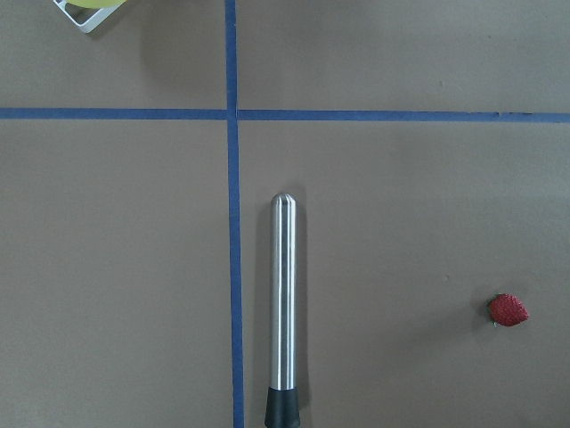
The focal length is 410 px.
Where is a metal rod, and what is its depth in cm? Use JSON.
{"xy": [283, 205], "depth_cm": 37.1}
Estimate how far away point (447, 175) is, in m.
0.406
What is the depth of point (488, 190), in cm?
41.1
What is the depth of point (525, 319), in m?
0.386
